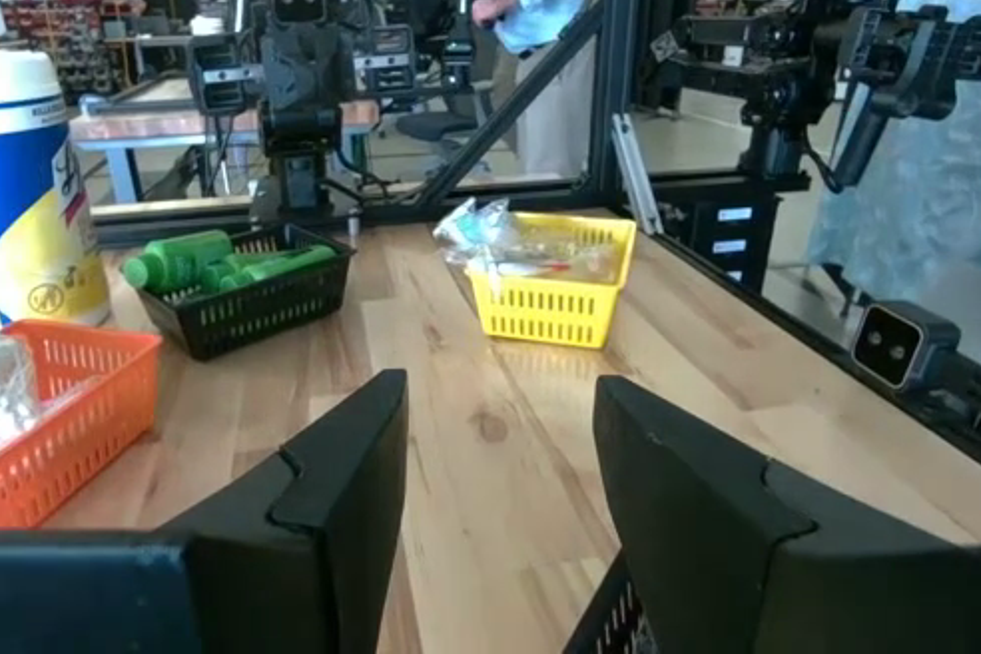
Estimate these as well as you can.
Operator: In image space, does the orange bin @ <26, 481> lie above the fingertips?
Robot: no
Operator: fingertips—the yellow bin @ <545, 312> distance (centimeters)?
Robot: 36.1 cm
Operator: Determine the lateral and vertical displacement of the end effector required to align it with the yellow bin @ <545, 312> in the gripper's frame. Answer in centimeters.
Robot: 6.0 cm right and 11.1 cm down
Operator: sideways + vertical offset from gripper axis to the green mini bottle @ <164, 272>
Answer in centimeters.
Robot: 21.6 cm left and 8.5 cm down
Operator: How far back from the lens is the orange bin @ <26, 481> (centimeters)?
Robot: 30.9 cm
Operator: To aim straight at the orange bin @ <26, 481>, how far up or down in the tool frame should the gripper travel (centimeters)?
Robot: 13.2 cm down
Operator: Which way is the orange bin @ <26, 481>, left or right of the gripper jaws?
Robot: left
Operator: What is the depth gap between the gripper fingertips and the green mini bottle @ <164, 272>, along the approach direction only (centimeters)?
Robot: 35.1 cm
